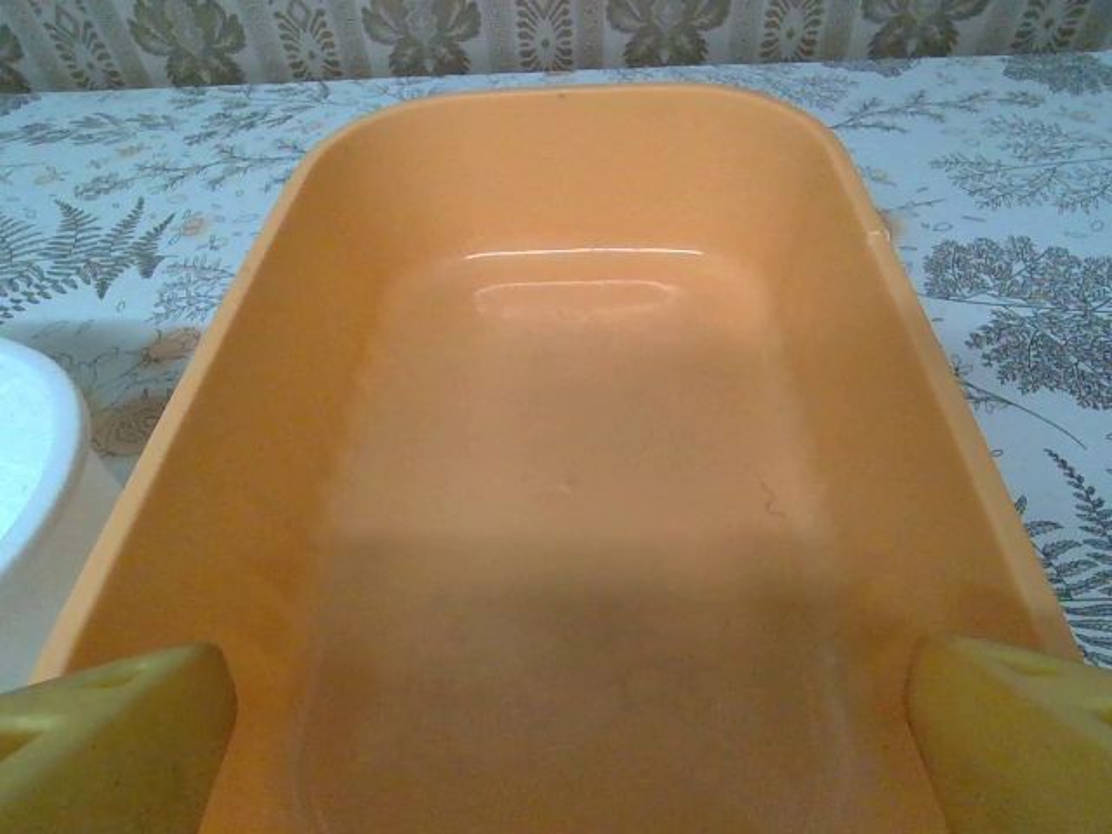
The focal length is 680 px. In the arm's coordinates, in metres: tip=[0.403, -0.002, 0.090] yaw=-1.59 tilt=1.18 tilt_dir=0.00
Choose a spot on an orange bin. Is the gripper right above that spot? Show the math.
Orange bin: pixel (565, 485)
Going straight down, the gripper lands at: (586, 801)
Offset right in the picture ≈ -0.003 m
Offset up in the picture ≈ 0.082 m
Picture right, in the arm's axes = (cos(yaw), sin(yaw)) = (cos(-1.59), sin(-1.59)) = (-0.019, -1.000)
Picture up, in the arm's axes = (-sin(yaw), cos(yaw)) = (1.000, -0.019)
Move = offset right × picture right + offset up × picture up = -0.003 × (-0.019, -1.000) + 0.082 × (1.000, -0.019) = (0.082, 0.001) m
New position = tip + move = (0.403, -0.002) + (0.082, 0.001) = (0.485, -0.001) m
Distance to move = √(0.082² + 0.001²) = 0.082 m
Lined up (within 0.02 m)? 0.082 ≥ 0.02, so no
